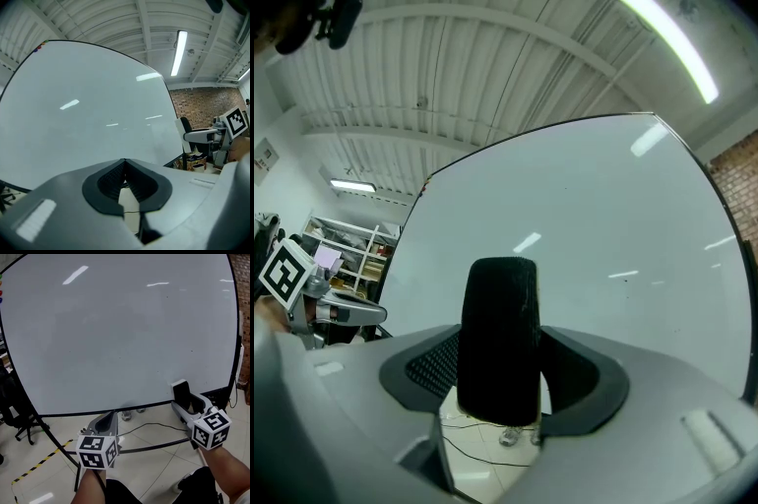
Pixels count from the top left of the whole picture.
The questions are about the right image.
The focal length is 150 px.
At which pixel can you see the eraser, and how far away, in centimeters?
[500,339], 8.8 centimeters

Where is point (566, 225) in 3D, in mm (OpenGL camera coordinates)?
(134, 57, -313)

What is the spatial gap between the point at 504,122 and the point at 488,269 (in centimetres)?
232.3

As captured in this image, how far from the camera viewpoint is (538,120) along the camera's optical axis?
1553 mm

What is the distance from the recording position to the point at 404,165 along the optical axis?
2106 mm

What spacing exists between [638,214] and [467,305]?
358mm

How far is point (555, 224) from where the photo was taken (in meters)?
0.325

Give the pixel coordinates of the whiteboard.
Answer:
(601,257)

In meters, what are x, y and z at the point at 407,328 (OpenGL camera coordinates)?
(-0.316, -0.249, -0.393)

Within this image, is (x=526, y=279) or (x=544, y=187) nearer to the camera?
(x=526, y=279)

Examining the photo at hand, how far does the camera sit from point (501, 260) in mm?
107

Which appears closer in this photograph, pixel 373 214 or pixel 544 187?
pixel 544 187

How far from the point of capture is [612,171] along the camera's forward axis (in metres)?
0.313

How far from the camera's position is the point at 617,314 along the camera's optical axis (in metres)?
0.205

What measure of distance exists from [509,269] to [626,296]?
238mm

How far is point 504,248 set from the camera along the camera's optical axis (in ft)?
1.174

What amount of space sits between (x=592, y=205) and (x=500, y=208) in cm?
24.6

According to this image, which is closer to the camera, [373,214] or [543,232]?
[543,232]

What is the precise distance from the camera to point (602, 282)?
0.237m
